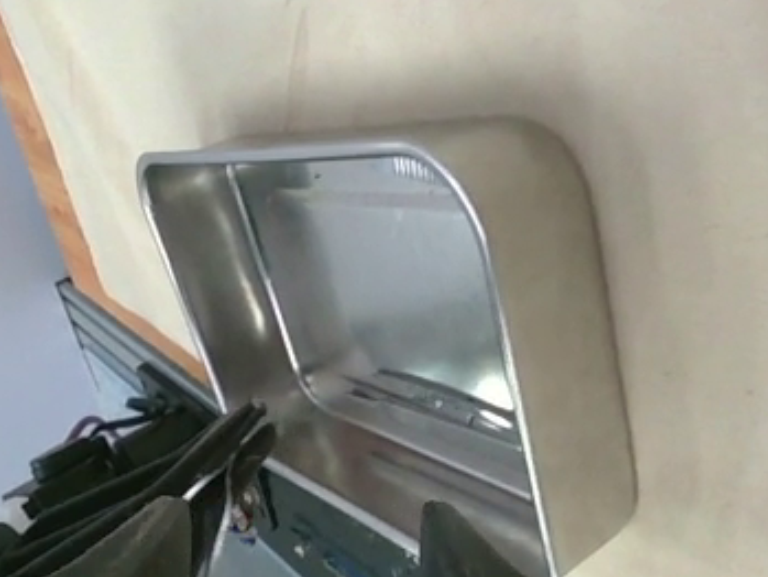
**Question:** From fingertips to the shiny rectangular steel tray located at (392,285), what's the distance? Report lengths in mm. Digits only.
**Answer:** 205

